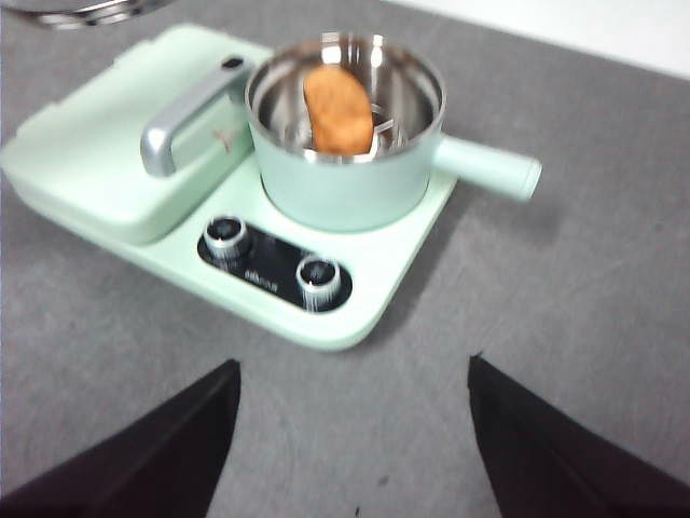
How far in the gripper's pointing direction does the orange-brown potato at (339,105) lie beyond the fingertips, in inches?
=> 11.4 in
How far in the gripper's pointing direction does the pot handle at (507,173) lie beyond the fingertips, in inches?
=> 10.1 in
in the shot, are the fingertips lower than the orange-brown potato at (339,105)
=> Yes
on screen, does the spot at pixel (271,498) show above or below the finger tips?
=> Below
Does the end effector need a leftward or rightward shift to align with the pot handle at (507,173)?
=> Right
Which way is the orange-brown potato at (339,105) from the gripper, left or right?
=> Left
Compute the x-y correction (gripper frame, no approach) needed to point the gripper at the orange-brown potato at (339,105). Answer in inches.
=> 0.5 in to the left; 1.8 in up
